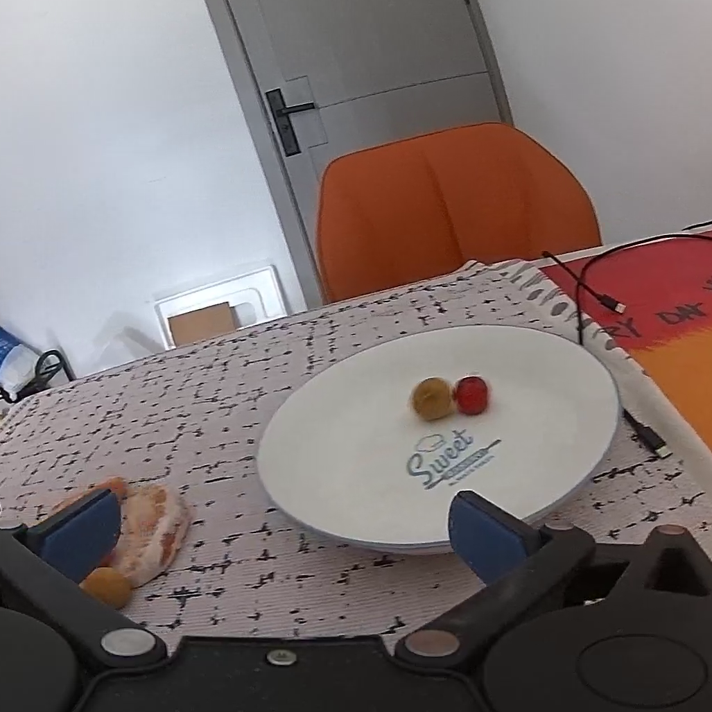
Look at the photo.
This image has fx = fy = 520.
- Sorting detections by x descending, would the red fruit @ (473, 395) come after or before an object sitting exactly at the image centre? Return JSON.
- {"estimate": "before"}
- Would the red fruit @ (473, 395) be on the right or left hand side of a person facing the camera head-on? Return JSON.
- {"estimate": "left"}
